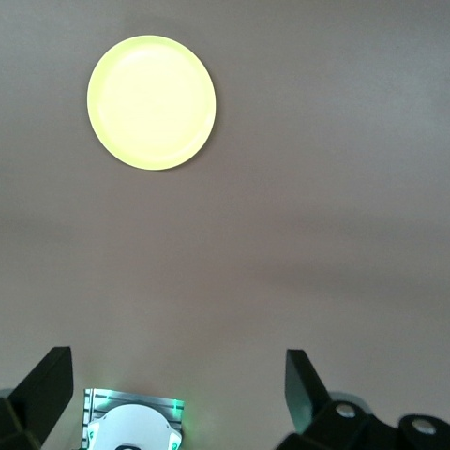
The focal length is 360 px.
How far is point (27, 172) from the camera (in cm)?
57.1
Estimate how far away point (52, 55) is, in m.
0.519
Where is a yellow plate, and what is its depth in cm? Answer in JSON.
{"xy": [151, 91], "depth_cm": 52.9}
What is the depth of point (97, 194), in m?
0.582
